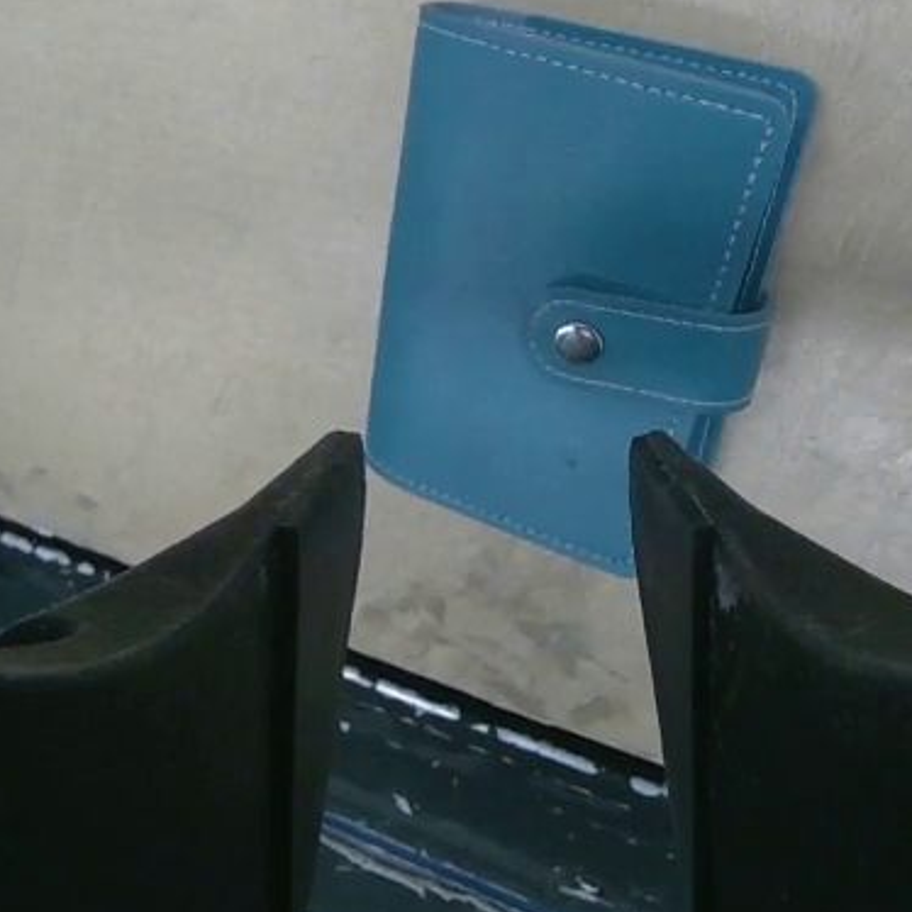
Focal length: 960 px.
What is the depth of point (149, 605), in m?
0.08
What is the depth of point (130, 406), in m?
0.27
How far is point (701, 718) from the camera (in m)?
0.10
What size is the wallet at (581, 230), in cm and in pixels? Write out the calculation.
Real size ≈ 10.7 cm
Edge pixels: (519, 534), (622, 35)
Size in pixels = √((622 - 519)² + (534 - 35)²) = 510 px
